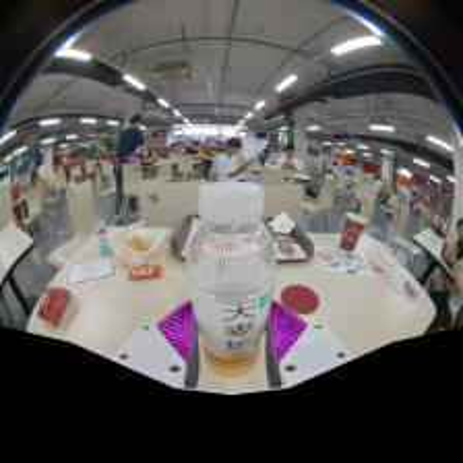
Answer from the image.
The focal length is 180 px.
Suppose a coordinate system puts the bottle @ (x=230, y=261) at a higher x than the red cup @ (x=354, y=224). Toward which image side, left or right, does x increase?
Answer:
left
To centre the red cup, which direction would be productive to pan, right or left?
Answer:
right
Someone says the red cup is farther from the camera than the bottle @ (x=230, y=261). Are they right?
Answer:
yes
